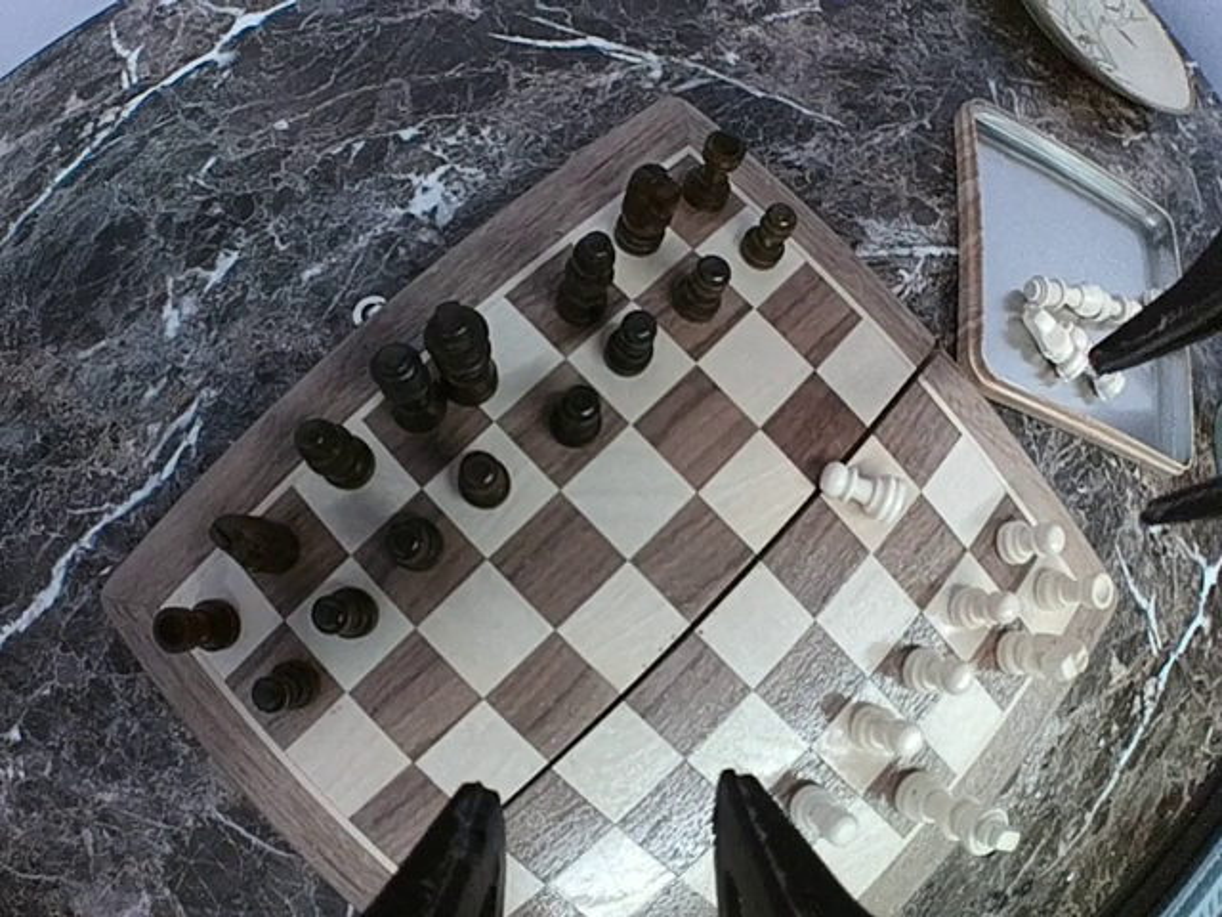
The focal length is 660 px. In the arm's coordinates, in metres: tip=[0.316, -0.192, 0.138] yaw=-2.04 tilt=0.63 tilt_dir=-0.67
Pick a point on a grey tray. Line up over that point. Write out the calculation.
Grey tray: pixel (1041, 211)
Going straight down, the gripper lands at: (562, 703)
Gap right in the picture ≈ 0.257 m
Gap up in the picture ≈ 0.216 m
Picture right, in the arm's axes = (cos(yaw), sin(yaw)) = (cos(-2.04), sin(-2.04)) = (-0.452, -0.892)
Picture up, in the arm's axes = (-sin(yaw), cos(yaw)) = (0.892, -0.452)
Move = gap right * picture right + gap up * picture up = 0.257 * (-0.452, -0.892) + 0.216 * (0.892, -0.452) = (0.077, -0.327) m
New position = tip + move = (0.316, -0.192) + (0.077, -0.327) = (0.393, -0.519) m
Length of the move = sqrt(0.077^2 + (-0.327)^2) = 0.336 m
Already lined up (within 0.02 m)? 0.336 >= 0.02, so no
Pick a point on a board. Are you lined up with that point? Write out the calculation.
Board: pixel (655, 606)
Going straight down, the gripper lands at: (562, 703)
Gap right in the picture ≈ 0.029 m
Gap up in the picture ≈ 0.029 m
Picture right, in the arm's axes = (cos(yaw), sin(yaw)) = (cos(-2.04), sin(-2.04)) = (-0.452, -0.892)
Picture up, in the arm's axes = (-sin(yaw), cos(yaw)) = (0.892, -0.452)
Move = gap right * picture right + gap up * picture up = 0.029 * (-0.452, -0.892) + 0.029 * (0.892, -0.452) = (0.013, -0.039) m
New position = tip + move = (0.316, -0.192) + (0.013, -0.039) = (0.329, -0.231) m
Length of the move = sqrt(0.013^2 + (-0.039)^2) = 0.041 m
Lined up (within 0.02 m)? 0.041 >= 0.02, so no
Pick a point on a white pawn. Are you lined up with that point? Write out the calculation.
White pawn: pixel (881, 495)
Going straight down, the gripper lands at: (562, 703)
Gap right in the picture ≈ 0.105 m
Gap up in the picture ≈ 0.061 m
Picture right, in the arm's axes = (cos(yaw), sin(yaw)) = (cos(-2.04), sin(-2.04)) = (-0.452, -0.892)
Picture up, in the arm's axes = (-sin(yaw), cos(yaw)) = (0.892, -0.452)
Move = gap right * picture right + gap up * picture up = 0.105 * (-0.452, -0.892) + 0.061 * (0.892, -0.452) = (0.007, -0.121) m
New position = tip + move = (0.316, -0.192) + (0.007, -0.121) = (0.323, -0.313) m
Length of the move = sqrt(0.007^2 + (-0.121)^2) = 0.121 m
Lined up (within 0.02 m)? 0.121 >= 0.02, so no
